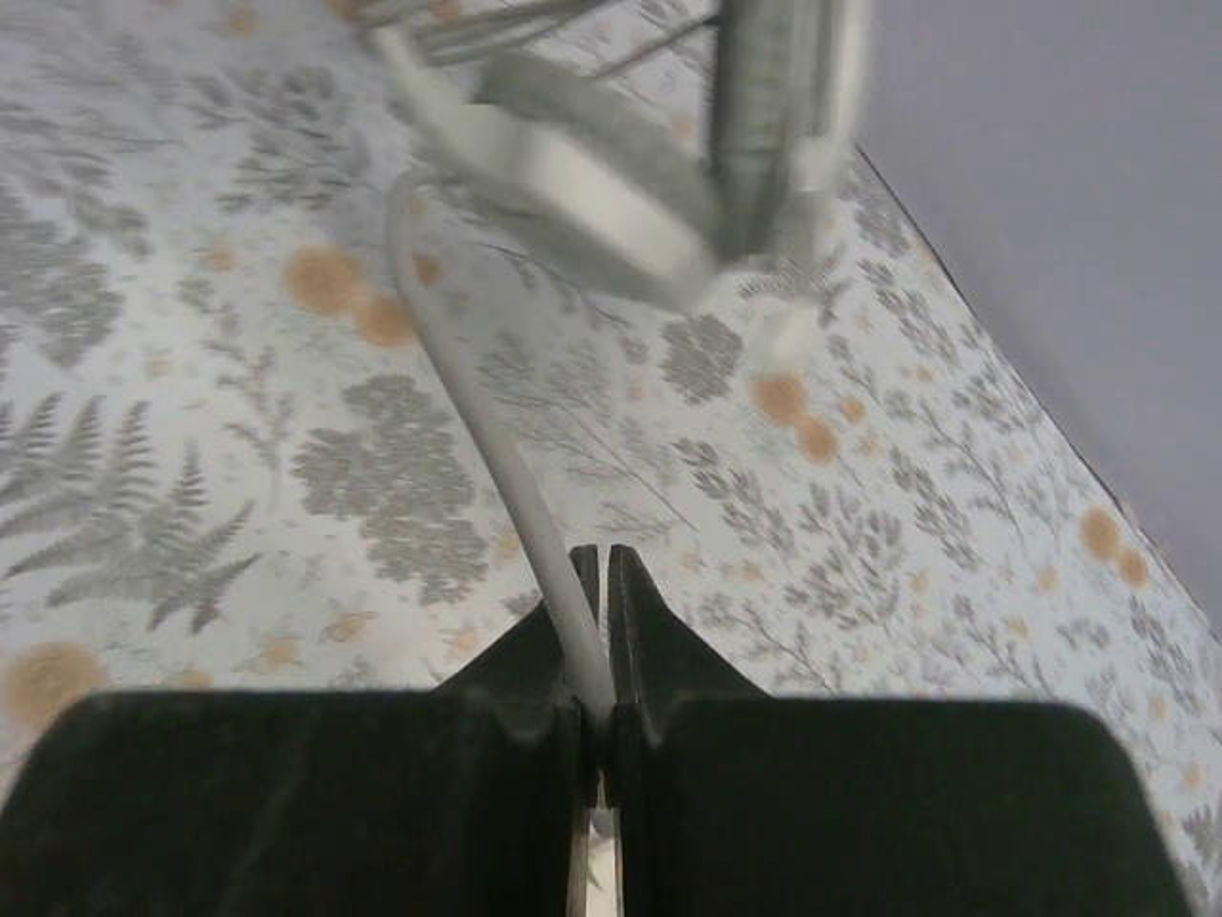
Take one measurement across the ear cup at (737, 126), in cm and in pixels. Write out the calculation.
Real size ≈ 2.5 cm
Edges: (710, 124), (784, 131)
Size in pixels = √((784 - 710)² + (131 - 124)²) = 74 px
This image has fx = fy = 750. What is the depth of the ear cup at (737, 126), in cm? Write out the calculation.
Depth = focal length × real size / size in pixels = 750 × 2.5 / 74 = 25.3 cm
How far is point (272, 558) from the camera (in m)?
0.384
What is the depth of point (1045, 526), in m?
0.555
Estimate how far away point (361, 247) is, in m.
0.423
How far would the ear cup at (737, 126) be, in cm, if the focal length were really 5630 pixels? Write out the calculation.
Depth = focal length × real size / size in pixels = 5630 × 2.5 / 74 = 190.2 cm
